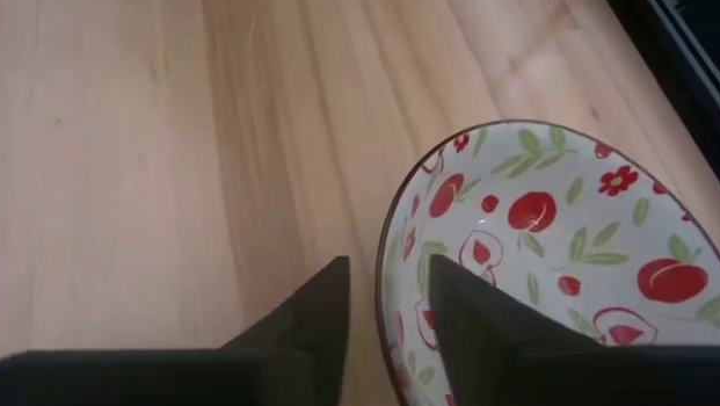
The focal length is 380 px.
the spot at [17, 101] observed depth (millimetres):
151
sensor-to-spot at [75, 201] distance (millimetres):
142
the spot at [17, 101] / the spot at [93, 194] distance (millimetres):
52
distance camera to the spot at [159, 185] (millimetres):
151
the spot at [93, 194] camera range (millimetres):
144
the spot at [27, 149] z-depth (millimetres):
145
the spot at [28, 162] distance to camera (millimetres):
143
